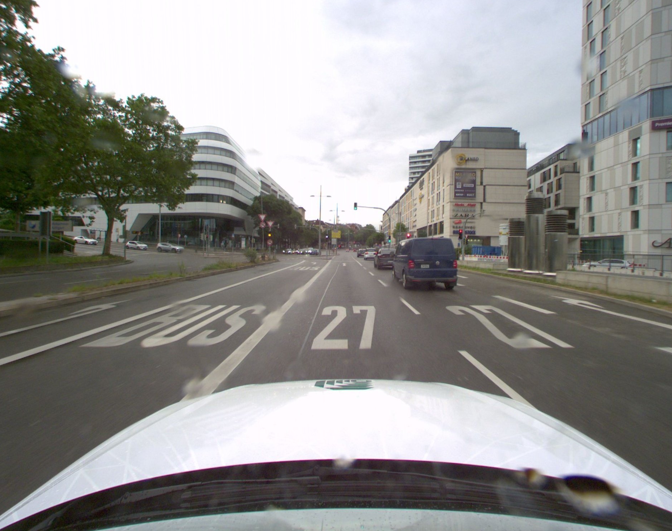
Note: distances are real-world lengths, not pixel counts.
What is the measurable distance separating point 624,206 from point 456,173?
1097 inches

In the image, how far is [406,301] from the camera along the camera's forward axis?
33.6ft

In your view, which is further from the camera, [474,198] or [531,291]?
[474,198]

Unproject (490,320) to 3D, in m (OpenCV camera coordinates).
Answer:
(3.29, 1.13, 7.46)

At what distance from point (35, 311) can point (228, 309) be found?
4.73m

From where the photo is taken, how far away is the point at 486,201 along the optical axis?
65958mm

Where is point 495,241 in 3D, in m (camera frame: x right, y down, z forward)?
(30.52, -4.59, 66.39)

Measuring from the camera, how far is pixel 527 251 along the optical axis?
57.5ft

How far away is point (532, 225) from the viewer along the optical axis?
17164mm

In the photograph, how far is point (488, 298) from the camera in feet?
35.3

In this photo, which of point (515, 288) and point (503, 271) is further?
point (503, 271)

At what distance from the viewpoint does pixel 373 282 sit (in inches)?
629

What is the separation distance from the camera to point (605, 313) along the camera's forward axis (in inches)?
315

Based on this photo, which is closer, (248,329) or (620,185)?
(248,329)

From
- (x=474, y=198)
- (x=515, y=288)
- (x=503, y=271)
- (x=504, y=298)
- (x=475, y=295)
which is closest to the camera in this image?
(x=504, y=298)

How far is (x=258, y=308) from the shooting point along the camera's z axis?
9.17 meters

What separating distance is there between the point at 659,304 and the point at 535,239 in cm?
907

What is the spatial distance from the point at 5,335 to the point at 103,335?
64.6 inches

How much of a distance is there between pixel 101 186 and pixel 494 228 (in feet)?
204

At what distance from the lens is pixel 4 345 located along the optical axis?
5.63 meters

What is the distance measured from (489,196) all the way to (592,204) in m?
18.4

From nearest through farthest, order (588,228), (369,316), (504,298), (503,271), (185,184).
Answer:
(369,316)
(504,298)
(503,271)
(185,184)
(588,228)

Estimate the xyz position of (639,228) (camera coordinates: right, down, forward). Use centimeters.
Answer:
(3635, -442, 4117)
